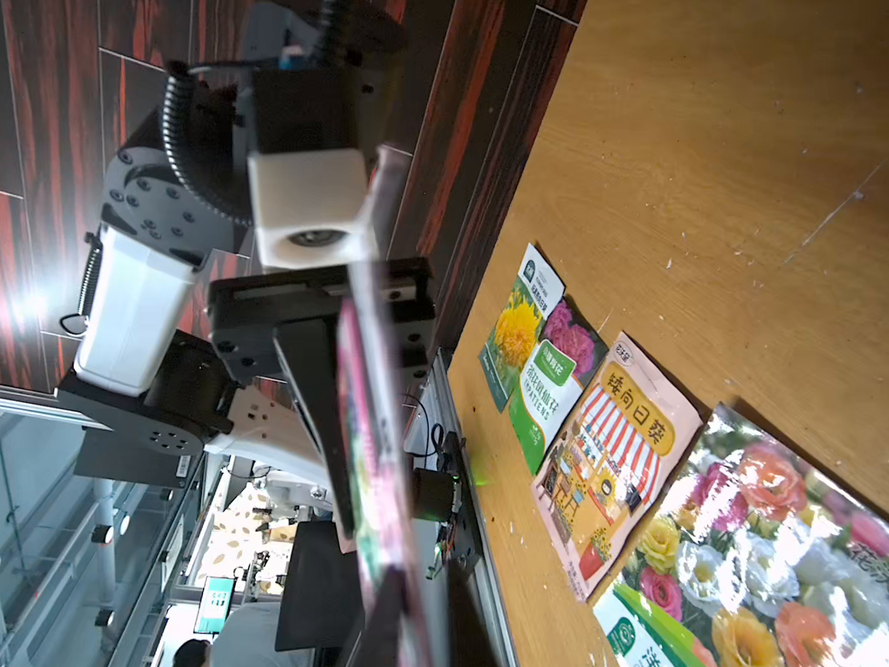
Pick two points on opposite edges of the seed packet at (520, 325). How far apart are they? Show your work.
Real size ≈ 17.4 cm
Edges: (491, 394), (548, 263)
Size in pixels = √((548 − 491)² + (394 − 263)²) = 143 px
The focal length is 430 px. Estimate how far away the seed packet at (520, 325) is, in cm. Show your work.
Depth = focal length × real size / size in pixels = 430 × 17.4 / 143 = 52.3 cm
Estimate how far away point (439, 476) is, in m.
0.60
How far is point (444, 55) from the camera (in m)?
0.62
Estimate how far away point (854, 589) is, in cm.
18.0
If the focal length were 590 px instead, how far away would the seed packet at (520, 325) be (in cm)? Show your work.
Depth = focal length × real size / size in pixels = 590 × 17.4 / 143 = 71.8 cm
